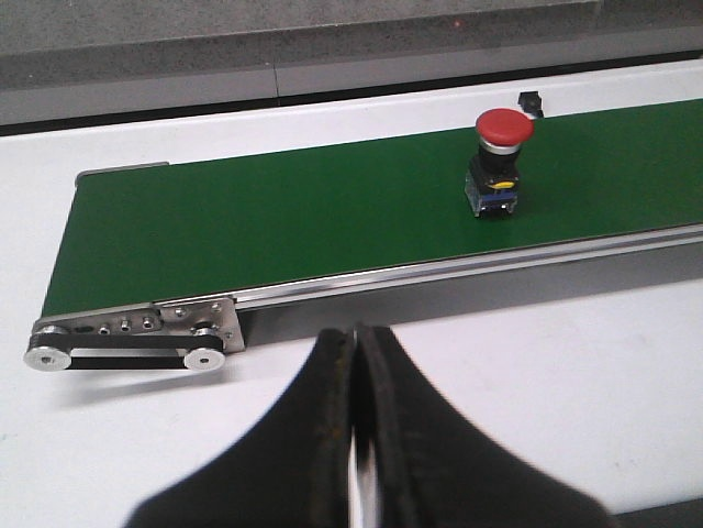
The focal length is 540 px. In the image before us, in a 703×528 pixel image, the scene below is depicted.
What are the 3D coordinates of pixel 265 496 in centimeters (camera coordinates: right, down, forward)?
(-1.0, 2.9, 6.1)

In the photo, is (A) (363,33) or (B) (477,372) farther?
(A) (363,33)

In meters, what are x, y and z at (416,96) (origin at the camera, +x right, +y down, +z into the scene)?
(0.078, -0.173, 0.652)

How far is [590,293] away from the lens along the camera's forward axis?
0.444 meters

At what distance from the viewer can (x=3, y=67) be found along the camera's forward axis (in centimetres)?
57.0

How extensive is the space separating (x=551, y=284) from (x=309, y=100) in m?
0.363

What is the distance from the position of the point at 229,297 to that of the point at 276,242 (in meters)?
0.056

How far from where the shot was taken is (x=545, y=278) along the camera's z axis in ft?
1.496

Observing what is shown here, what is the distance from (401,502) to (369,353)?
1.68 inches

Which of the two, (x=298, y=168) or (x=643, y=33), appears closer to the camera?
(x=298, y=168)

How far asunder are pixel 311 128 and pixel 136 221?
25.6 cm

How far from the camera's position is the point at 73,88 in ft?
1.977

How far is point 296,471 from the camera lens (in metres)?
0.066

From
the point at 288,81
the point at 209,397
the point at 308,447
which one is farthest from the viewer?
the point at 288,81

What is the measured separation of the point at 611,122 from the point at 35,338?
0.482 m

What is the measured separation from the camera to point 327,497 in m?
0.062

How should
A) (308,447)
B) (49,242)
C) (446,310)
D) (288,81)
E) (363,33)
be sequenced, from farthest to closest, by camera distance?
(288,81)
(363,33)
(49,242)
(446,310)
(308,447)

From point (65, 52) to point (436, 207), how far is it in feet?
1.406

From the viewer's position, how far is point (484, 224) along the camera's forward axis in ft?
1.326

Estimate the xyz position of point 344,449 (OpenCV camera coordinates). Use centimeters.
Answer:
(-0.1, 3.0, 7.6)

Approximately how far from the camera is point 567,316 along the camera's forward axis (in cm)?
42.9

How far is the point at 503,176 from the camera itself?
15.03 inches

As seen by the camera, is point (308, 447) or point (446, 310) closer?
point (308, 447)
